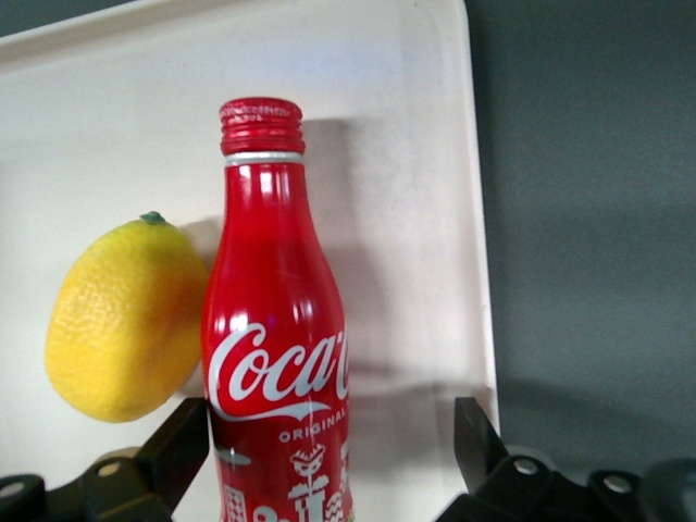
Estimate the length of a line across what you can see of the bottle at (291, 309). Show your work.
True size ≈ 4.5 cm
Opposite edges: (204, 313), (343, 308)
Apparent size = sqrt((343 - 204)^2 + (313 - 308)^2) = 139 px
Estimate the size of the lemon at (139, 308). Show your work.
True size ≈ 7.3 cm
Opposite edges: (68, 404), (190, 241)
Apparent size = sqrt((190 - 68)^2 + (404 - 241)^2) = 204 px
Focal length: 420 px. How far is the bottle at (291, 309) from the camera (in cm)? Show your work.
Depth = focal length * true size / apparent size = 420 * 4.5 / 139 = 13.6 cm
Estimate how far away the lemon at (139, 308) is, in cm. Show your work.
Depth = focal length * true size / apparent size = 420 * 7.3 / 204 = 15.0 cm
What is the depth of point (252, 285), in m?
0.127
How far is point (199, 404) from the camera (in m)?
0.136
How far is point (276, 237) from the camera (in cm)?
13.1
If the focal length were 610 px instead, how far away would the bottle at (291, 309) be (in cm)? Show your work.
Depth = focal length * true size / apparent size = 610 * 4.5 / 139 = 19.7 cm
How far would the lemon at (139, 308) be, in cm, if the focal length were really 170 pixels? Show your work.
Depth = focal length * true size / apparent size = 170 * 7.3 / 204 = 6.1 cm
